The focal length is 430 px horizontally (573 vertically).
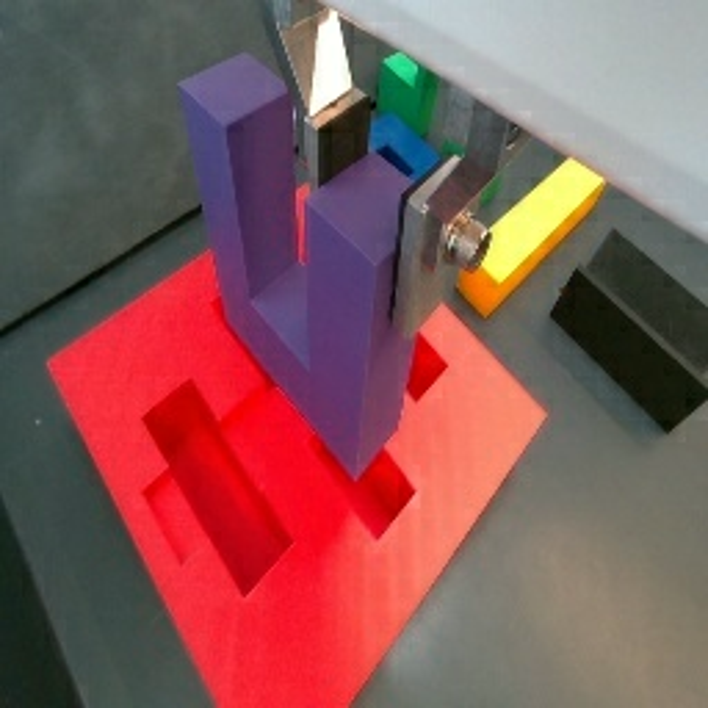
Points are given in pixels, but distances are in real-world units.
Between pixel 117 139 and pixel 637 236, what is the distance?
51.7 centimetres

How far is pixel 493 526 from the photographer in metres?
0.307

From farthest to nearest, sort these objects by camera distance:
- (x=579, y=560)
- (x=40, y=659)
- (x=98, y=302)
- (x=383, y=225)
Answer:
(x=98, y=302) > (x=579, y=560) > (x=40, y=659) > (x=383, y=225)

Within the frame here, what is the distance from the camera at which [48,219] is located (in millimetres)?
340

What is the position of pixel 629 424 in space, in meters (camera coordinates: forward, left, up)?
(0.355, -0.234, -0.042)

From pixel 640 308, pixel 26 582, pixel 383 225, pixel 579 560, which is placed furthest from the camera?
pixel 640 308

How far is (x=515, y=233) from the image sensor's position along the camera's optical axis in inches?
15.22

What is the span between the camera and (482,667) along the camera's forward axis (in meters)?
0.267

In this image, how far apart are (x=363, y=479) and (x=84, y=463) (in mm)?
194

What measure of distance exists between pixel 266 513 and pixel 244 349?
0.271ft

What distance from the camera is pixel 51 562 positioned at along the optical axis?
0.882ft

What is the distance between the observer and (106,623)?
0.257 meters

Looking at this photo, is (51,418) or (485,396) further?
(51,418)

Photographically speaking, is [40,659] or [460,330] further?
[460,330]

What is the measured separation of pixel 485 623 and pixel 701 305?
28.9 cm

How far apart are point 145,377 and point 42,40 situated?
0.227 metres

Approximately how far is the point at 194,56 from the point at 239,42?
0.046 m

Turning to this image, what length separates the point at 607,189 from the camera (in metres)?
0.490

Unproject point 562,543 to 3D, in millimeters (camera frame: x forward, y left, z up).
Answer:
(306, -155, -100)

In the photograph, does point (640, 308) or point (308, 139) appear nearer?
point (308, 139)

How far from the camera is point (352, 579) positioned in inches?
9.09

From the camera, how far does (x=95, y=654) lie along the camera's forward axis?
0.250 m

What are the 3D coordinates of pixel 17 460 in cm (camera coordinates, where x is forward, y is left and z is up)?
(29.4, 22.5, -5.3)
